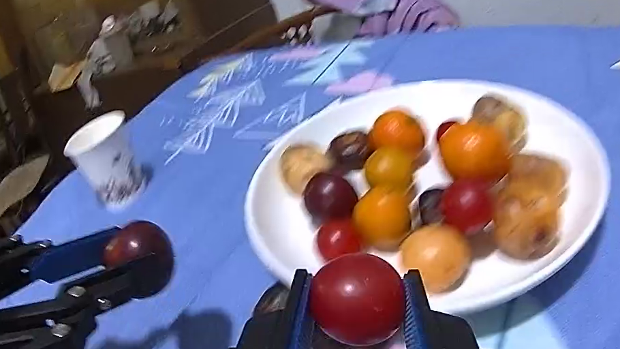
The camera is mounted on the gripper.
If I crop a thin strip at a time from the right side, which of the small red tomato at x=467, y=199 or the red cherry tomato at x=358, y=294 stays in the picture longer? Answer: The red cherry tomato.
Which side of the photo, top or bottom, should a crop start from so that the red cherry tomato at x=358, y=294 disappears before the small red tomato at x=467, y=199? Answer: Bottom.
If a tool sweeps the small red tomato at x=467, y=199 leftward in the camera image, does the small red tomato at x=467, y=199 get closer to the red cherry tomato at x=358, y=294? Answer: Yes.
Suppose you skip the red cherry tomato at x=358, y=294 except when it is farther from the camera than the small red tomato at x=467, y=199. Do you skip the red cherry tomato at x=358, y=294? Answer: Yes.
